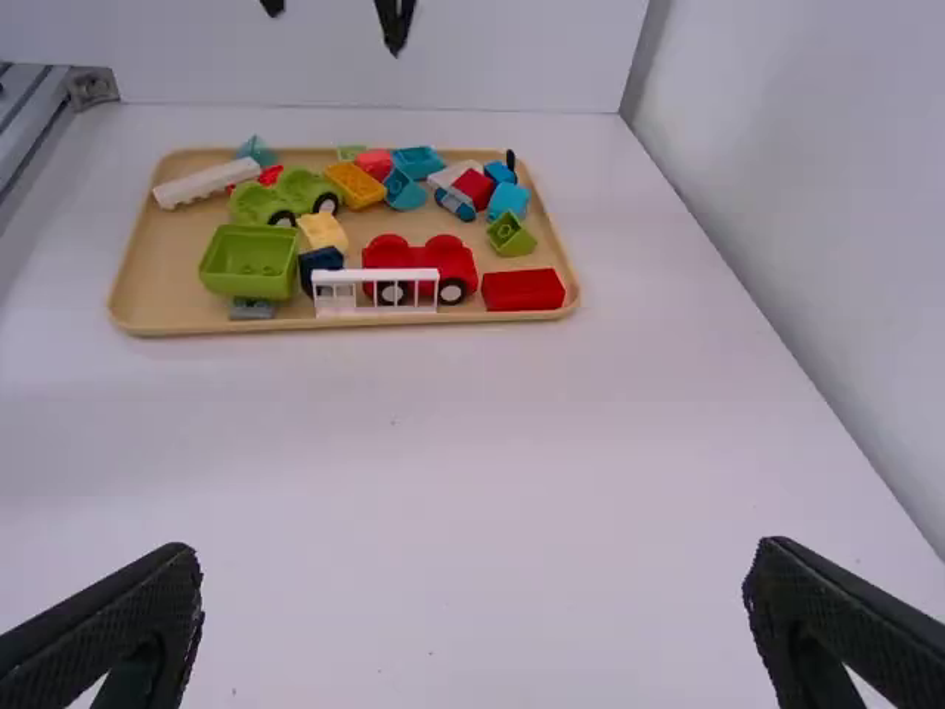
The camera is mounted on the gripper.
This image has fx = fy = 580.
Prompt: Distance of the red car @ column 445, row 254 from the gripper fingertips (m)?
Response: 0.416 meters.

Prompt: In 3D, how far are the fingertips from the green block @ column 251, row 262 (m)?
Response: 0.423 meters.

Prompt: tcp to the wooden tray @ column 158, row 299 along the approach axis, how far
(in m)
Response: 0.362 meters.

